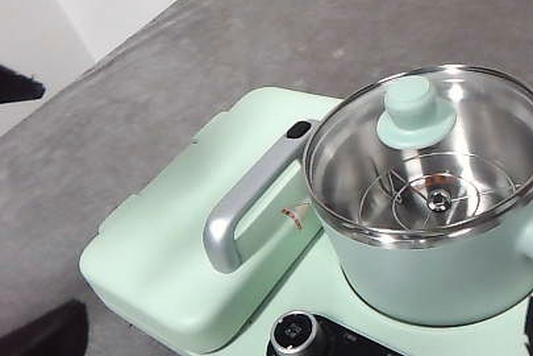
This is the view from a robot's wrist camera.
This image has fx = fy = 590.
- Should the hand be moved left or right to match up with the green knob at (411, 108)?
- The answer is right.
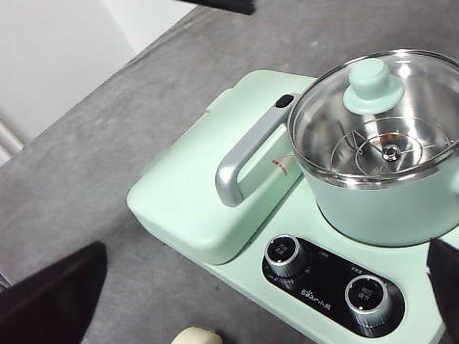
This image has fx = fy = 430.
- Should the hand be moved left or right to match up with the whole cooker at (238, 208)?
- The answer is left.
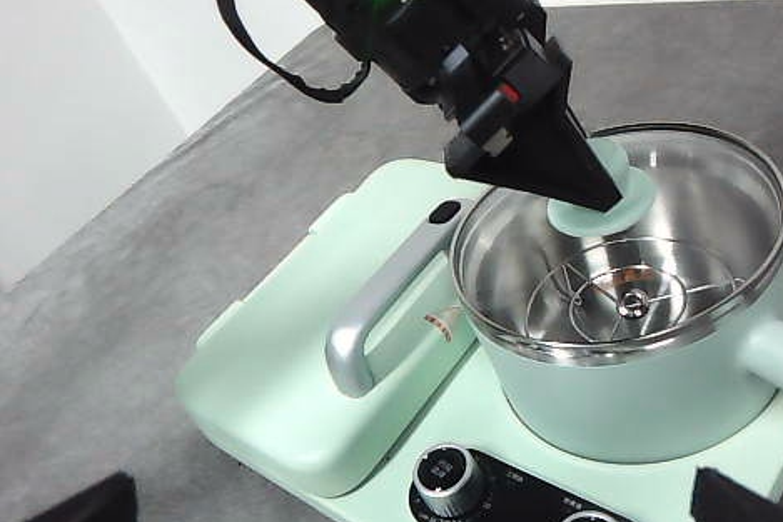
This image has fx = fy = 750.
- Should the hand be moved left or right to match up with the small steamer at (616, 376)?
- The answer is right.
